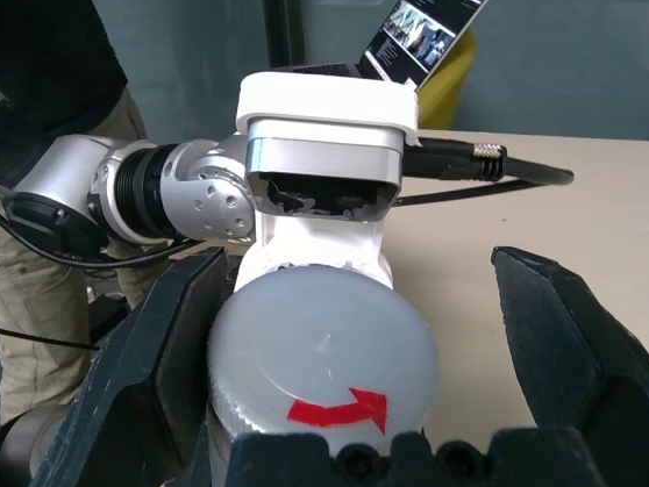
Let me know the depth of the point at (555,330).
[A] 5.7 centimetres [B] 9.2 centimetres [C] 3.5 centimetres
B

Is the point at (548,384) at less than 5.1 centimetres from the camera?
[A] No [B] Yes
A

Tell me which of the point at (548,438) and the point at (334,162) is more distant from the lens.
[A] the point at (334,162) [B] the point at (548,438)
A

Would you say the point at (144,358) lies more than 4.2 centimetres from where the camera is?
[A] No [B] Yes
B

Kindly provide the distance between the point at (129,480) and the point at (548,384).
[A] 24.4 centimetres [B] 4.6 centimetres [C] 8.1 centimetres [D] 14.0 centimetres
C

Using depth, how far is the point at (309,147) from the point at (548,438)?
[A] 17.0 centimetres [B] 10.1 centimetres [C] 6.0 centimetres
B

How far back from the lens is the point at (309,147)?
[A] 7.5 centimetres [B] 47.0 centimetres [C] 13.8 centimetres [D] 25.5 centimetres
C

